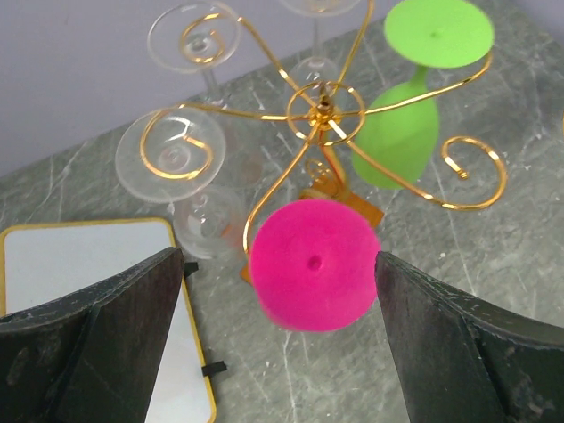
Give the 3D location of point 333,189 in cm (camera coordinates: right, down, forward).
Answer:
(5.0, -2.2, 34.0)

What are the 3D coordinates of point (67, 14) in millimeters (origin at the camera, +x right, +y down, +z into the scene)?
(-284, -261, 457)

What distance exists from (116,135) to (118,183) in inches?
3.99

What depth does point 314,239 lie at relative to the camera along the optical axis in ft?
0.66

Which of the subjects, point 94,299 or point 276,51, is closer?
point 94,299

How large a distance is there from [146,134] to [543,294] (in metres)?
0.58

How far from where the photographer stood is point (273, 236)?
200 mm

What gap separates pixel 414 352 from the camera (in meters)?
0.11

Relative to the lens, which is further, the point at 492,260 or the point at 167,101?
the point at 167,101

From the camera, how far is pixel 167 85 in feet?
2.06

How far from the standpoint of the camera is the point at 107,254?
469 mm

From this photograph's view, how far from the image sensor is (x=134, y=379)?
10.3cm

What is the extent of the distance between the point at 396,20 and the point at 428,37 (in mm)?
26

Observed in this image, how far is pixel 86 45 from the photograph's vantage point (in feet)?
1.65

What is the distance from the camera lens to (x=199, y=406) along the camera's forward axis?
0.43 meters

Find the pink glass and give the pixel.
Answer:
(326,282)

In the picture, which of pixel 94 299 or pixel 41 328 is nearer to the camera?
pixel 41 328

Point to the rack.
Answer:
[322,114]

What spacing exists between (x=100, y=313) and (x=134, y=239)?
451 millimetres
